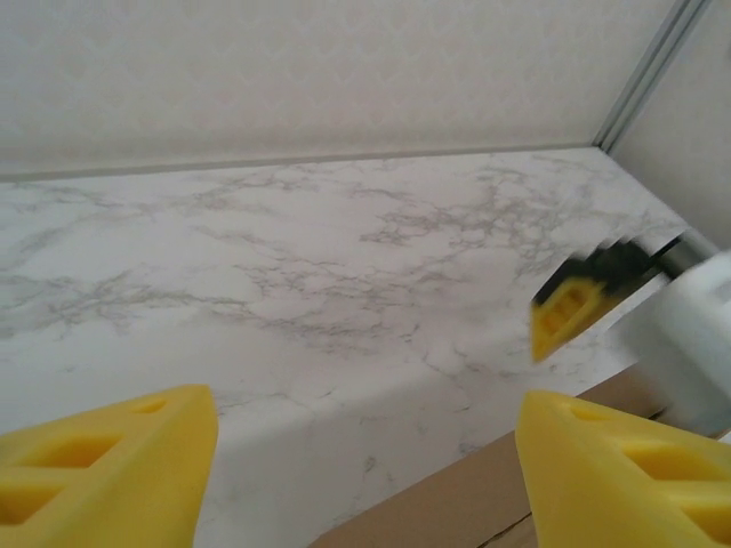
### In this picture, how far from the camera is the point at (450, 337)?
47.2 cm

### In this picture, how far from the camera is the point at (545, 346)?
24.6 cm

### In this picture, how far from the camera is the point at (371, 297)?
49.2 cm

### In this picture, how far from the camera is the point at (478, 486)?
24.2 cm

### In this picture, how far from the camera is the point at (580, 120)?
84.5 cm

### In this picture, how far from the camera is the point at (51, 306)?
41.6 cm

